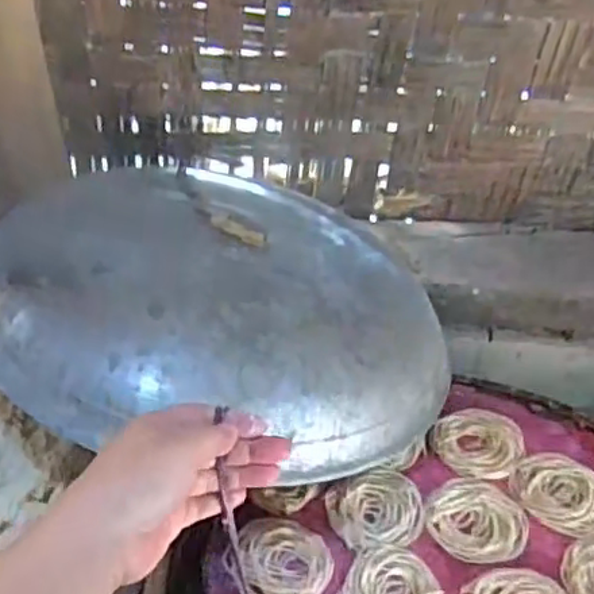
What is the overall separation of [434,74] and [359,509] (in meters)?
0.456

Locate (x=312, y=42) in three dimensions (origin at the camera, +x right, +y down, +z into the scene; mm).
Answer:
(13, -255, 805)

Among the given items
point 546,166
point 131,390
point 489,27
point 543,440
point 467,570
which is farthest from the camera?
point 546,166

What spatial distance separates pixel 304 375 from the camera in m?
0.577

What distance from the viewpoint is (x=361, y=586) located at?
1.923 ft

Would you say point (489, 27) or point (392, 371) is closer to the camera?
point (392, 371)

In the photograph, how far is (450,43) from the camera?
0.802 meters

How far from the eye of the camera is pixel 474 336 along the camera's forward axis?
0.878 metres

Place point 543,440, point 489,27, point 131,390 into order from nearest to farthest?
point 131,390 < point 543,440 < point 489,27

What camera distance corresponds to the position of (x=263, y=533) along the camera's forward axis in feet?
1.997

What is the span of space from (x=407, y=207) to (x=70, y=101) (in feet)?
1.343

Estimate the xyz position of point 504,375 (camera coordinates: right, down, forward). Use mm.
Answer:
(236, 92, 894)

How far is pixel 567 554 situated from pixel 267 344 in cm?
29.2

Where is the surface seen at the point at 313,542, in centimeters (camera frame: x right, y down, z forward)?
(1.4, 20.1, 61.1)

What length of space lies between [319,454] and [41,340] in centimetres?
22.6

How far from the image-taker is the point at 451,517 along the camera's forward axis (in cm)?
63.2

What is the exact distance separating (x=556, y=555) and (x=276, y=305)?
0.984 ft

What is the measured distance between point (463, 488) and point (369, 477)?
0.257 feet

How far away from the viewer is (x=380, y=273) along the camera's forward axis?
725mm

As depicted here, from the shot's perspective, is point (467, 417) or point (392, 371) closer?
point (392, 371)

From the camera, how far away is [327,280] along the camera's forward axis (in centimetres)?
67.1

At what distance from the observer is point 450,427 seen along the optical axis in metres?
0.698

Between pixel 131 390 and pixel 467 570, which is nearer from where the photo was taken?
pixel 131 390
